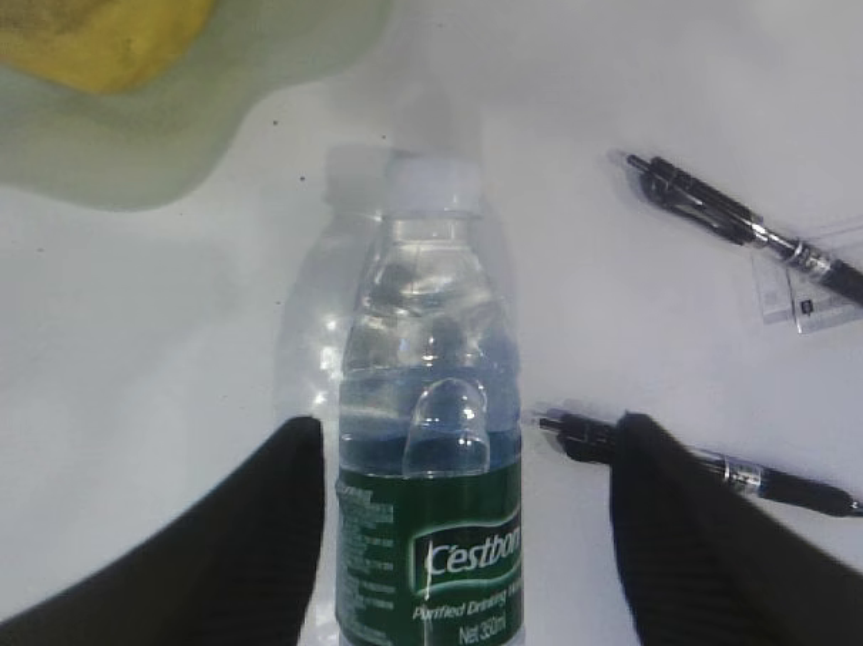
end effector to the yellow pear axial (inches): 4
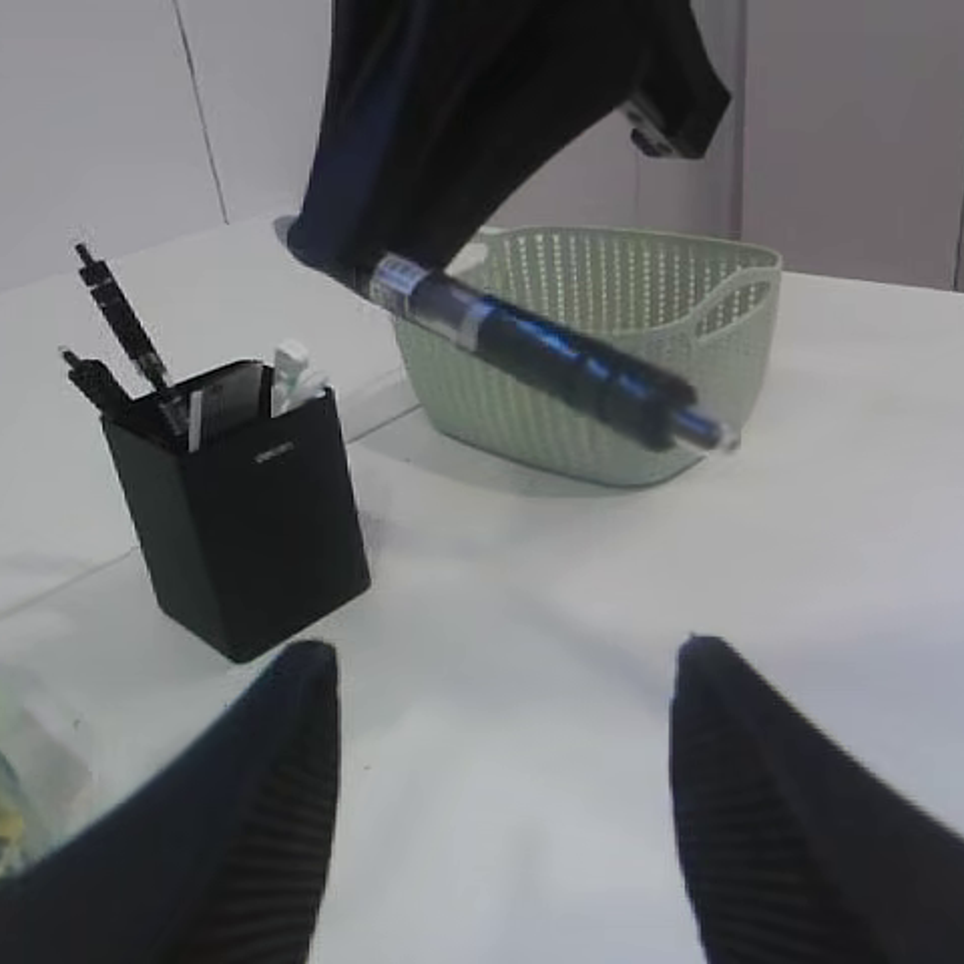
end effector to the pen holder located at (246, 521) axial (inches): 11
